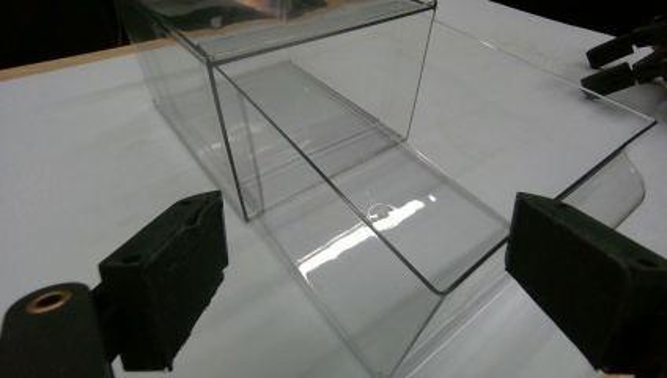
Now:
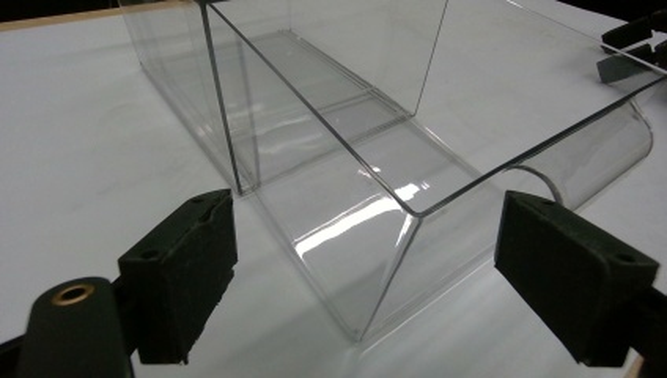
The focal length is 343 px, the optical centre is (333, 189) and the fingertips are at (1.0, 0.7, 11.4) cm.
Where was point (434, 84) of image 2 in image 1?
[424, 106]
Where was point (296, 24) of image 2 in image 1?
[294, 56]
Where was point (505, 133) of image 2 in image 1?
[492, 153]
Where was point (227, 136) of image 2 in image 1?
[231, 164]
